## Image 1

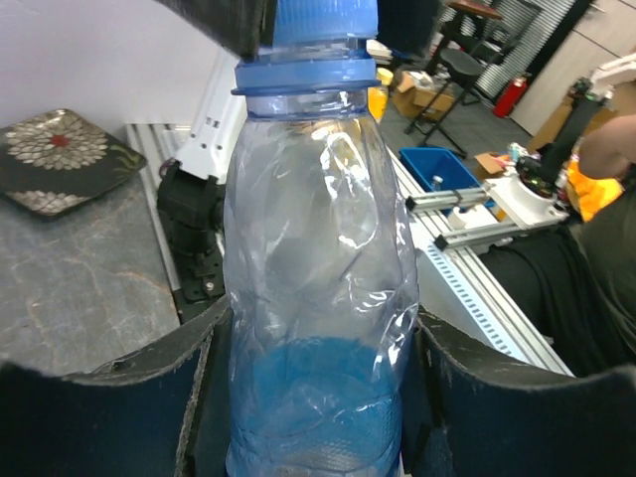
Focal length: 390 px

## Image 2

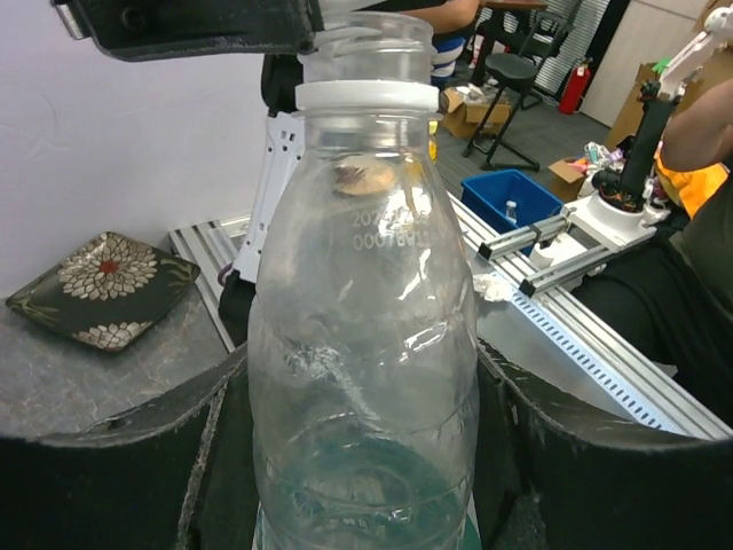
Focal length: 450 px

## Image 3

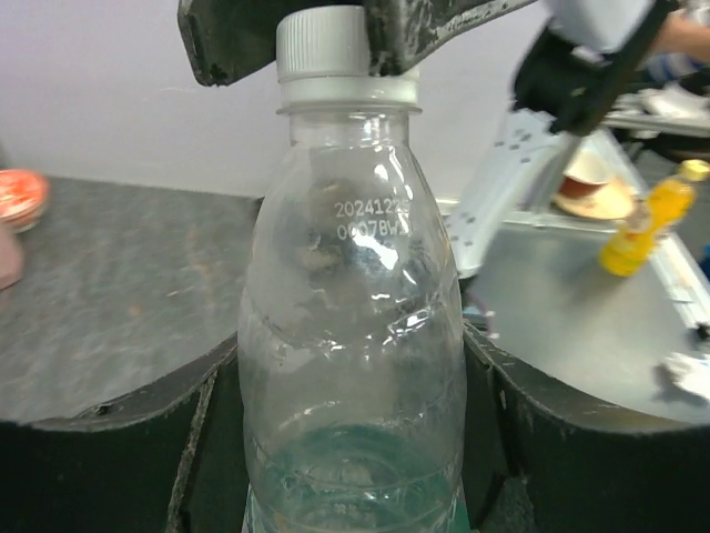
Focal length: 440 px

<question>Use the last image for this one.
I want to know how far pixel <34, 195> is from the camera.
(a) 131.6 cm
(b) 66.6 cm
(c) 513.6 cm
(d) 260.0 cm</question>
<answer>b</answer>
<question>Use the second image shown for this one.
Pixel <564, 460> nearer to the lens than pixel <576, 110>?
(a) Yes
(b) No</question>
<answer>a</answer>
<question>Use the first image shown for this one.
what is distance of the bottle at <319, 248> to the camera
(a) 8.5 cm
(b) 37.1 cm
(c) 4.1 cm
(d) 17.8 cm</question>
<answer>a</answer>
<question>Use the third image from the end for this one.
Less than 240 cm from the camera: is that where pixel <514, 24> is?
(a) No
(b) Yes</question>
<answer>a</answer>
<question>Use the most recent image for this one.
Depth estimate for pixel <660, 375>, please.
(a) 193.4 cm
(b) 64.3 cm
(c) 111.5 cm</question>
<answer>b</answer>
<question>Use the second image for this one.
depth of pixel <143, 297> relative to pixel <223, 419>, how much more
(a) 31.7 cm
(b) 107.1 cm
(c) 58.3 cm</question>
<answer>c</answer>
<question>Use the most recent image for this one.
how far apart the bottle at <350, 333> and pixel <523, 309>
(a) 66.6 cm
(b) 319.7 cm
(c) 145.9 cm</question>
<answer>a</answer>
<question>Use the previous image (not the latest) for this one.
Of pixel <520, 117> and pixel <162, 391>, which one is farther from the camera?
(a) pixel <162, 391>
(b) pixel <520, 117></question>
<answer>b</answer>
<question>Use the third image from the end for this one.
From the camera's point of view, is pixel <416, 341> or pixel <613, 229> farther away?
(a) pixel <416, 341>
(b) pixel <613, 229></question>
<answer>b</answer>
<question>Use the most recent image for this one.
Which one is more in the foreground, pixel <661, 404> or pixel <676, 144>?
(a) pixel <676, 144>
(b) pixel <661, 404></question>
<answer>b</answer>
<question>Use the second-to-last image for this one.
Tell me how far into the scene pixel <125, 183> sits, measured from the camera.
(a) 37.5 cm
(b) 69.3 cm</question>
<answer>b</answer>
